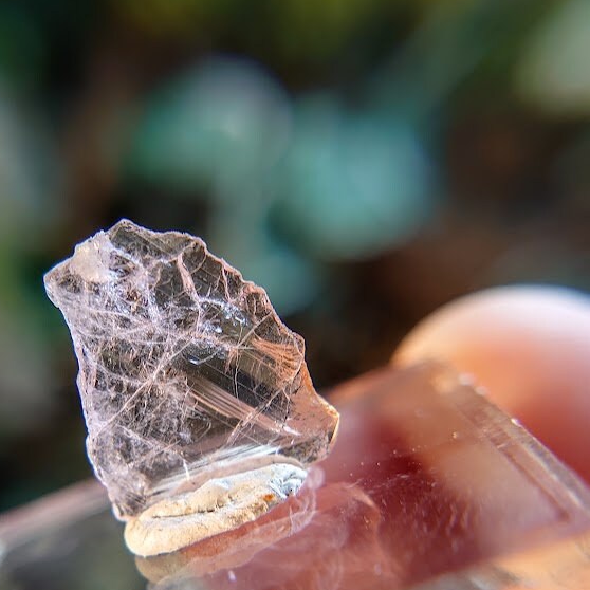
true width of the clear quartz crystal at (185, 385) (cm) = 0.9
